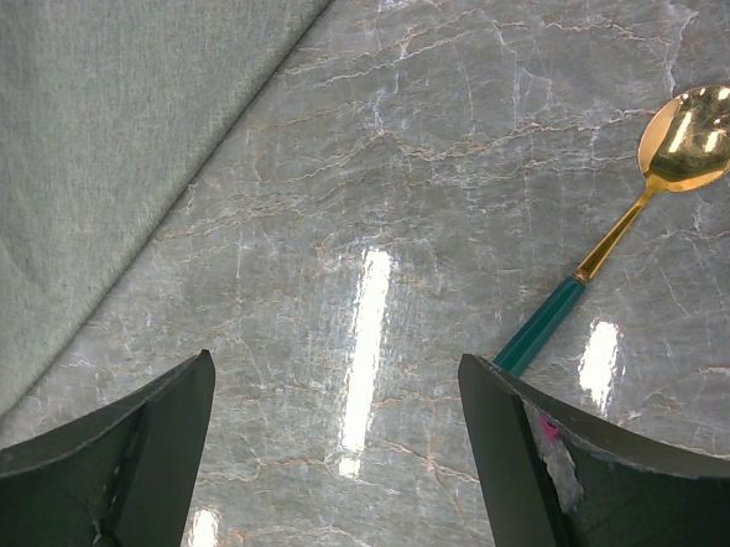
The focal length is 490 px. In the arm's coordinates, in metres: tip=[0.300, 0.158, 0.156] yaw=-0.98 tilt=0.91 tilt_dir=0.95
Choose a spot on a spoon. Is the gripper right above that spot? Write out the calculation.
Spoon: at (642, 198)
Spot straight below the gripper: (439, 327)
Gap right in the image ≈ 0.101 m
Gap up in the image ≈ 0.066 m
Image right, in the arm's axes = (cos(yaw), sin(yaw)) = (cos(-0.98), sin(-0.98)) = (0.557, -0.830)
Image up, in the arm's axes = (-sin(yaw), cos(yaw)) = (0.830, 0.557)
Move = gap right × image right + gap up × image up = 0.101 × (0.557, -0.830) + 0.066 × (0.830, 0.557) = (0.111, -0.047) m
New position = tip + move = (0.300, 0.158) + (0.111, -0.047) = (0.411, 0.111) m
Length of the move = √(0.111² + (-0.047)²) = 0.121 m
Lined up (within 0.02 m)? 0.121 ≥ 0.02, so no
